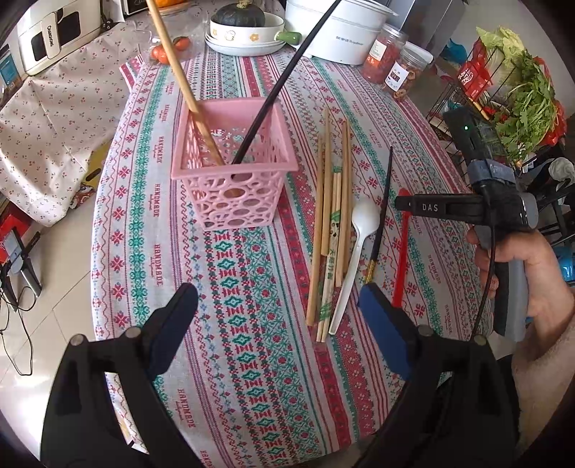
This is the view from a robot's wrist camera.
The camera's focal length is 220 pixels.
Point (364, 74) appears at a camera distance of 37.6 cm.
The camera sees point (299, 123) at a depth of 28.4 cm.
Seen from the camera, of point (111, 180) and point (293, 390) the further one is point (111, 180).
Of point (318, 312) and point (373, 311), the one sitting further away is point (318, 312).
Measured in 3D, the distance from point (293, 390) to point (219, 285) is 12.1 cm.
